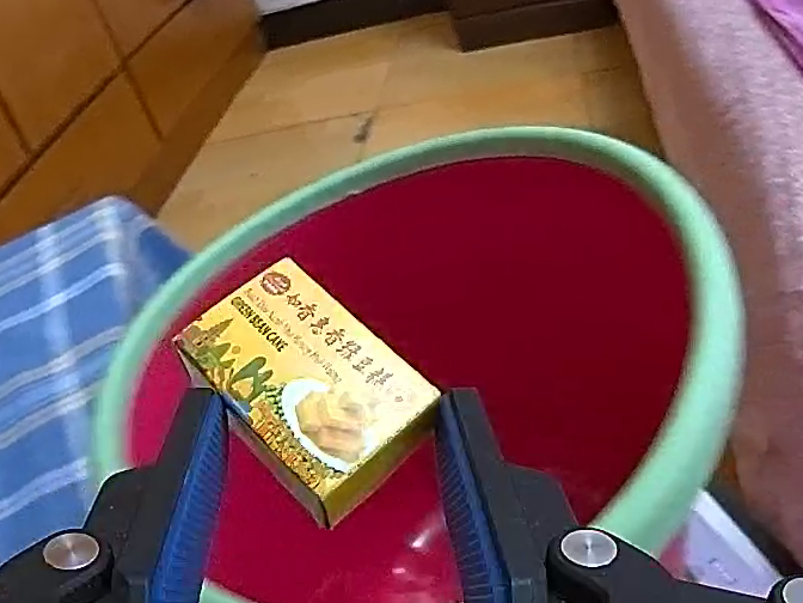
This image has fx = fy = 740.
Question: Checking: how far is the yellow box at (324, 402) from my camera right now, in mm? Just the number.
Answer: 116

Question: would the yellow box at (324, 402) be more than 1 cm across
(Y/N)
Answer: Y.

